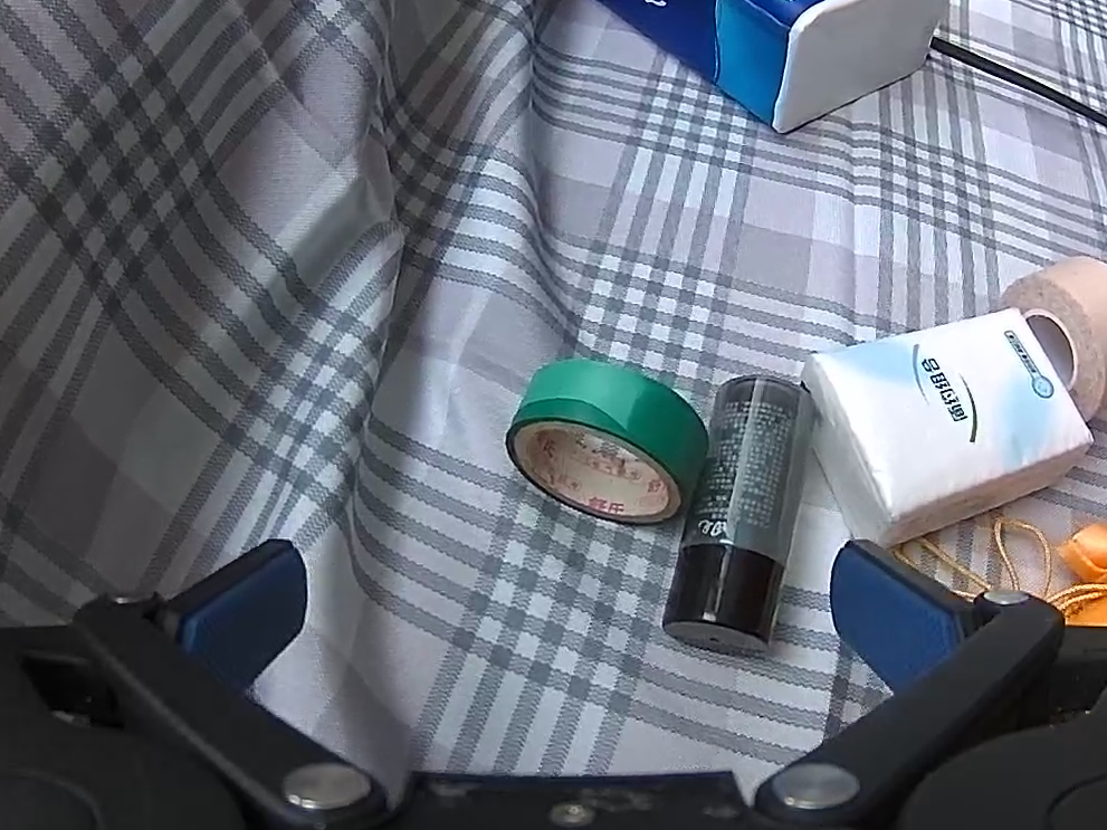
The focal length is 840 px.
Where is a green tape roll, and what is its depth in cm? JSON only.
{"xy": [606, 441], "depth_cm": 19.0}
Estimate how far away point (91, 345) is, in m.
0.17
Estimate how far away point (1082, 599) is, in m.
0.18
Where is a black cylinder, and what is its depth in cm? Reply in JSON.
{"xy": [740, 503], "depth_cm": 19.7}
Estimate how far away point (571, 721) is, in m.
0.19
